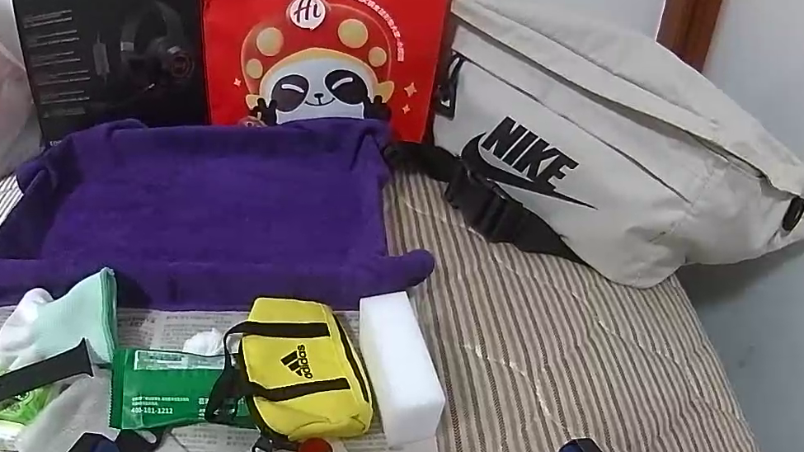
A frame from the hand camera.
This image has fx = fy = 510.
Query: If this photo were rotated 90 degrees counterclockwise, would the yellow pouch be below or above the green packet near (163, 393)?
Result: above
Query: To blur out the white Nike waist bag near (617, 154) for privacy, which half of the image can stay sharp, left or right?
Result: left
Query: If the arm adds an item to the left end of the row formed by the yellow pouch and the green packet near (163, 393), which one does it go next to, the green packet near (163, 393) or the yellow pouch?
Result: the green packet
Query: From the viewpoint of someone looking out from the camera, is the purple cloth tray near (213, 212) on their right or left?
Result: left
